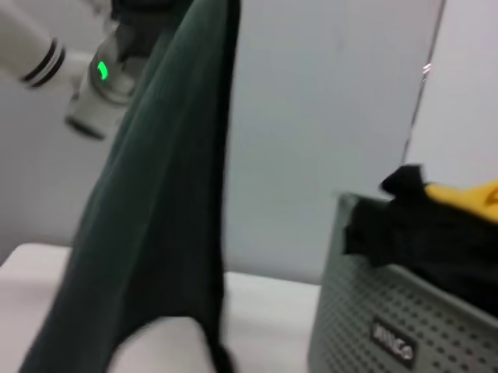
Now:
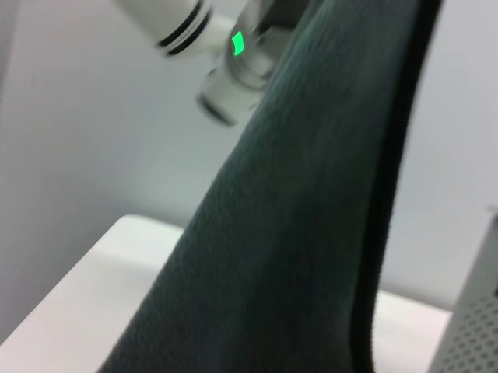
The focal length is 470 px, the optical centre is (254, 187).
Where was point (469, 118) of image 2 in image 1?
[330, 122]
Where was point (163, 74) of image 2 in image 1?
[50, 101]
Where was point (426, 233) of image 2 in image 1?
[308, 223]
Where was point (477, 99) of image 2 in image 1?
[334, 106]
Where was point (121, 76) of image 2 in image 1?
[7, 106]
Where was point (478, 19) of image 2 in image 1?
[326, 38]
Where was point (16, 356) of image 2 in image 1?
out of view
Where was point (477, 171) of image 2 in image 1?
[341, 166]
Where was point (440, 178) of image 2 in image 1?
[312, 175]
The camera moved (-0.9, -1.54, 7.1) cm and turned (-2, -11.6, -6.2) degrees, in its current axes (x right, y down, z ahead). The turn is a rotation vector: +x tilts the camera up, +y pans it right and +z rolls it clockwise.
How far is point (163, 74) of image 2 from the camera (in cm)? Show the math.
Match in image 1: (50, 101)
Lens distortion: small
Corrected for the turn = (50, 101) rotated by (2, 11.6, 6.2) degrees = (165, 74)
Parallax in x = 165 - 163 = 2 px, too small to triangulate
Depth: about 66.3 cm
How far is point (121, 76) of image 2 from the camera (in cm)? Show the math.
Match in image 1: (7, 106)
Lens distortion: small
Corrected for the turn = (7, 106) rotated by (2, 11.6, 6.2) degrees = (127, 76)
Parallax in x = 127 - 121 = 6 px, too small to triangulate
Depth: about 66.2 cm
